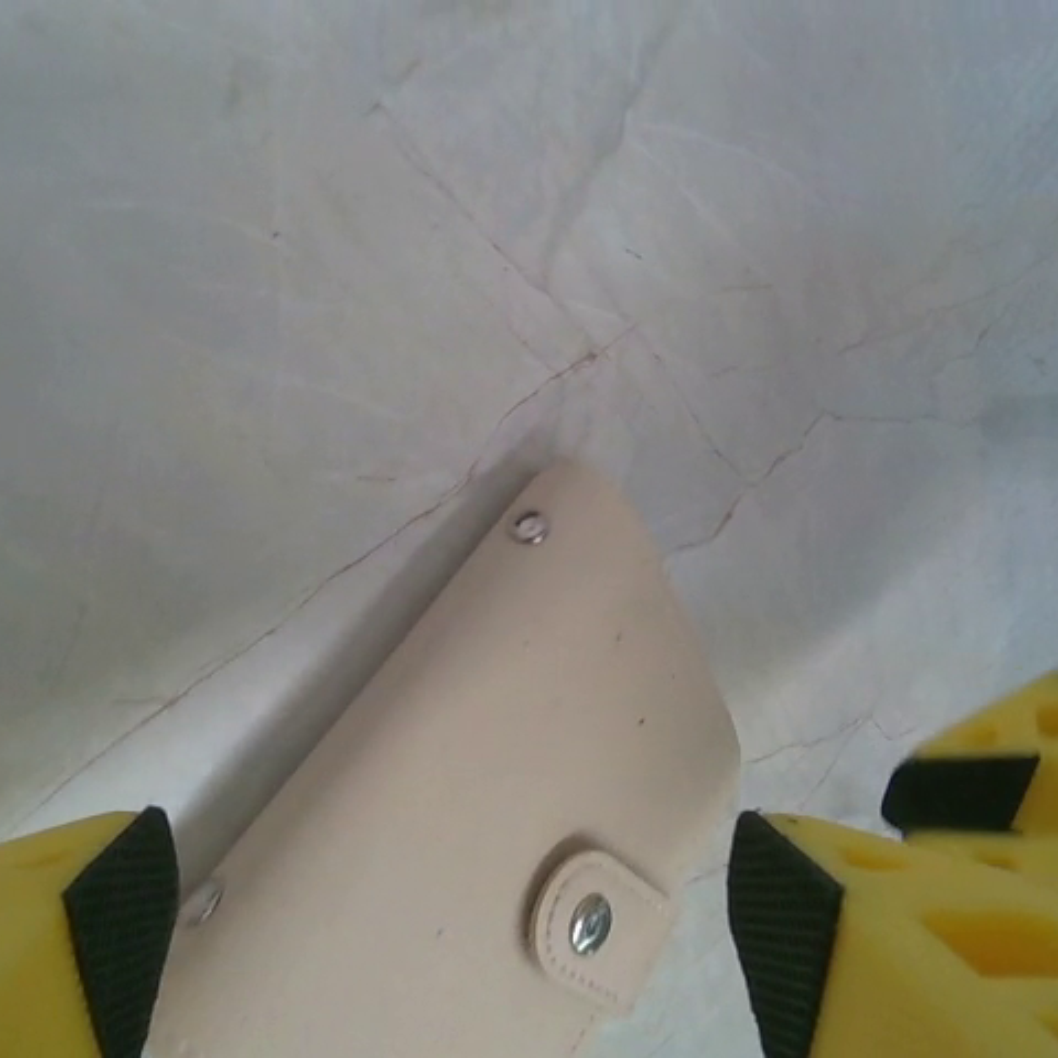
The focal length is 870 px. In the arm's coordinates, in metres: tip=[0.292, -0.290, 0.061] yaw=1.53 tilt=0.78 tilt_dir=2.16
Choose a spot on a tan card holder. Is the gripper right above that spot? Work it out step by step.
Tan card holder: pixel (455, 887)
Going straight down, the gripper lands at: (282, 776)
Error right in the image ≈ 0.023 m
Error up in the image ≈ -0.019 m
Image right, in the arm's axes = (cos(yaw), sin(yaw)) = (cos(1.53), sin(1.53)) = (0.041, 0.999)
Image up, in the arm's axes = (-sin(yaw), cos(yaw)) = (-0.999, 0.041)
Move = error right · image right + error up · image up = 0.023 · (0.041, 0.999) + (-0.019) · (-0.999, 0.041) = (0.020, 0.022) m
Goal = tip + move = (0.292, -0.290) + (0.020, 0.022) = (0.312, -0.268) m
Distance to move = √(0.020² + 0.022²) = 0.030 m
Lined up (within 0.02 m)? 0.030 ≥ 0.02, so no
